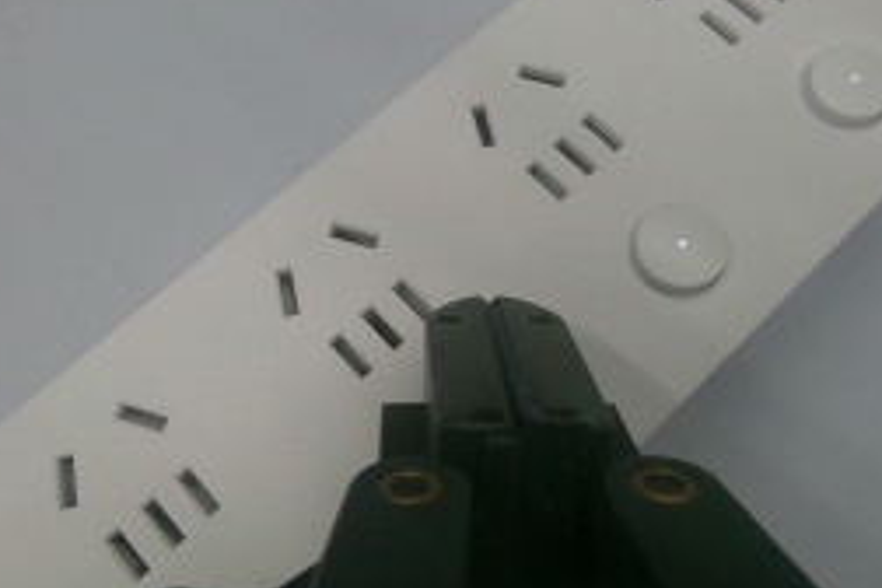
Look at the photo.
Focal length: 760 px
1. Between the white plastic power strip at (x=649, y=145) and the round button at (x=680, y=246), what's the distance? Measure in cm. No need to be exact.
approximately 2cm
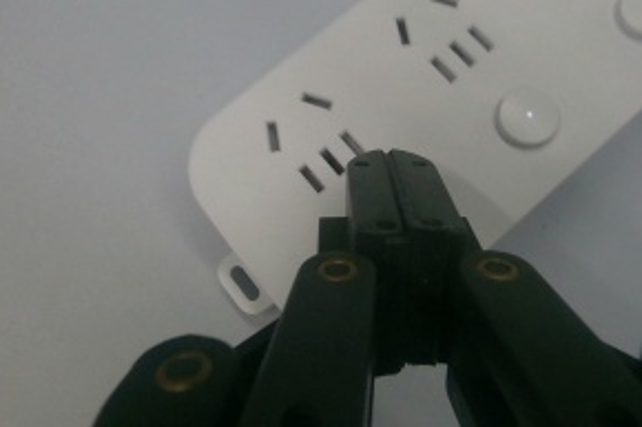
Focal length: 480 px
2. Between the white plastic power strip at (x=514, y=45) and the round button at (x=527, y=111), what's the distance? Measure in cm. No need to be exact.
approximately 2cm
